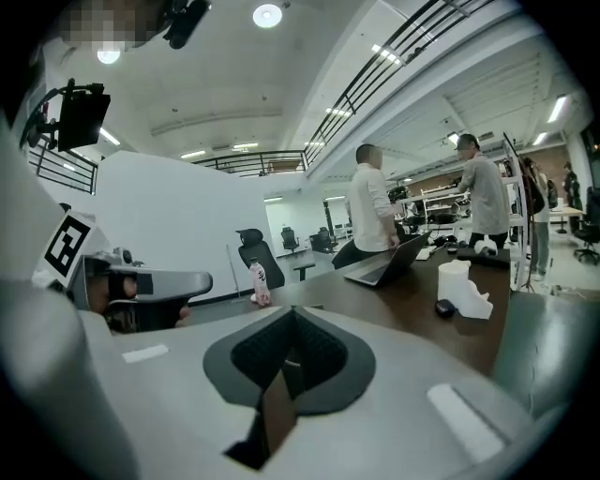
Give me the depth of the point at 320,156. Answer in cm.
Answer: It's roughly 325.9 cm from the lens.
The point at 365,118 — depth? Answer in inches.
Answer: I'd say 70.1 in.
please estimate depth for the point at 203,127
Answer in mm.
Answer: Looks like 4096 mm.
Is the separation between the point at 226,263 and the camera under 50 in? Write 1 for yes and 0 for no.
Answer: 0
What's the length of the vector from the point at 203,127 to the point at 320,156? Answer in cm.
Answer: About 486.7 cm, straight-line.
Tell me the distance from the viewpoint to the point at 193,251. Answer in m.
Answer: Maybe 2.046 m.
